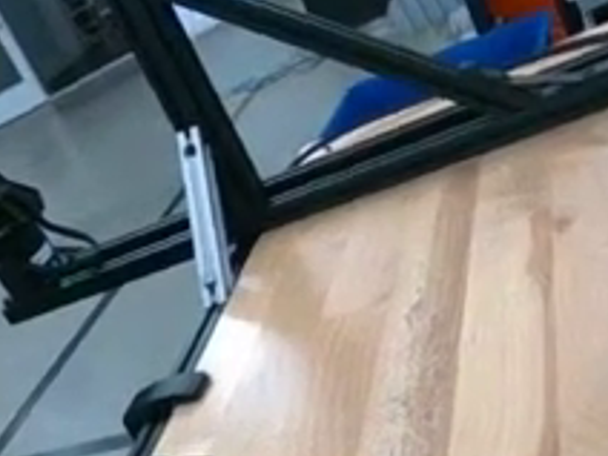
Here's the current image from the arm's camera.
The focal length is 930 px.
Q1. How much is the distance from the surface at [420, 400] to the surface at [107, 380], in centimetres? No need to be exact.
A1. 241 cm.

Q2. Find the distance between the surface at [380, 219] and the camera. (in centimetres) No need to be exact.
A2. 72 cm.

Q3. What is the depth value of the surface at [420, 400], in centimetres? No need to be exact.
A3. 49 cm.

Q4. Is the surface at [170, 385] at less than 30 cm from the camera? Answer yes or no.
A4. No.

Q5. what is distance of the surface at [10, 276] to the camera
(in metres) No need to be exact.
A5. 0.87 m.

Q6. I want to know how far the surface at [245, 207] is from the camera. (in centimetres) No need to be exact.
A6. 79 cm.

